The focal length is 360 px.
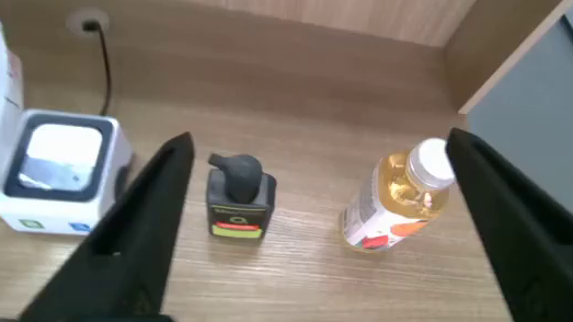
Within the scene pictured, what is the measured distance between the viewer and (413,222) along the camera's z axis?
1.073 ft

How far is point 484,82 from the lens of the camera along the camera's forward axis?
20.16 inches

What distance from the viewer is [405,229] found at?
343 millimetres

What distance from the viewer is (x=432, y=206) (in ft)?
1.028

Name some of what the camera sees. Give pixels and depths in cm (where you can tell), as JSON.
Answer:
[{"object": "drink bottle", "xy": [401, 197], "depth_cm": 31.4}, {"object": "pump bottle", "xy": [239, 197]}]

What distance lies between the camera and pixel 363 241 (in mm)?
405

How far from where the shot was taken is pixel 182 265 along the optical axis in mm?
397

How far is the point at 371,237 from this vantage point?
38.7cm

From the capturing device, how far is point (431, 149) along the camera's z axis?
29.4cm
